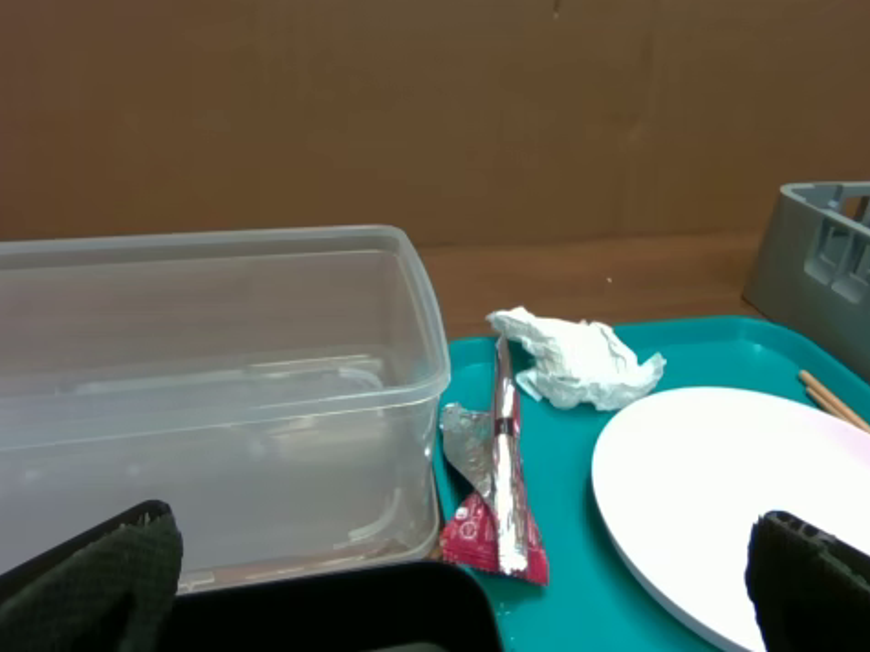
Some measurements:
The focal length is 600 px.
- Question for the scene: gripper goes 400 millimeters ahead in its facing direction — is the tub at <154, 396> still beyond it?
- No
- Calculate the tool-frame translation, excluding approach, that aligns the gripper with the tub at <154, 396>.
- Left: 199 millimeters, down: 136 millimeters
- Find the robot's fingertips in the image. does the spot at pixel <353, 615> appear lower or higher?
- Lower
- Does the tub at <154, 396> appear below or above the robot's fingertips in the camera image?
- Above
